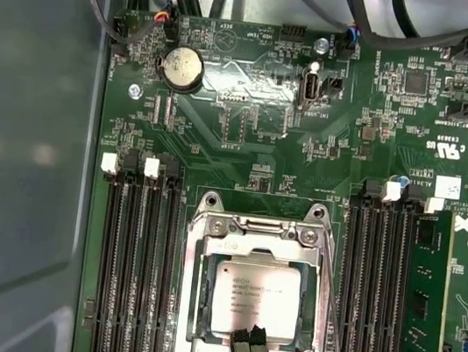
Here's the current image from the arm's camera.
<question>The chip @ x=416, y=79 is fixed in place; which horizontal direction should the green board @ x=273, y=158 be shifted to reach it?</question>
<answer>right</answer>
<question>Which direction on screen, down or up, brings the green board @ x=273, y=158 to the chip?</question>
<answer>up</answer>
